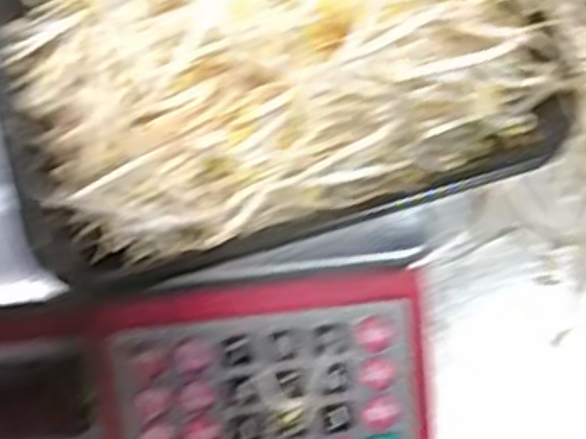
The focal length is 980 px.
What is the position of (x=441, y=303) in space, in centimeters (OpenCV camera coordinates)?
(7.0, 3.9, 46.7)

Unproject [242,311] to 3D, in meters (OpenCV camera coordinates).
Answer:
(-0.020, 0.036, 0.391)

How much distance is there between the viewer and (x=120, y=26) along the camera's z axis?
0.977 ft

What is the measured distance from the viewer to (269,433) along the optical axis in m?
0.401

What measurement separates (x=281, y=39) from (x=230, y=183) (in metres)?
0.047

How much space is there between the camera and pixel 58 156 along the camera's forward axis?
1.005ft

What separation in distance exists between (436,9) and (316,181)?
0.214 feet

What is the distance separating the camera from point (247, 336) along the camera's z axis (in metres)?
0.392

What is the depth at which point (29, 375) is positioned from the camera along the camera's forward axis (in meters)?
0.385

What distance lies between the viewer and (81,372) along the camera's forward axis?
15.31 inches

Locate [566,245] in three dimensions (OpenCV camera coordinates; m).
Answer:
(0.130, 0.012, 0.471)

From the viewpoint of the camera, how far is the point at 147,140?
11.80 inches

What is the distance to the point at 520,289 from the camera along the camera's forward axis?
1.521 ft

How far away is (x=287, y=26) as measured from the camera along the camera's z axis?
0.282 meters

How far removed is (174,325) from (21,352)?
0.195 ft

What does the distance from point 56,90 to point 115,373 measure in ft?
0.435
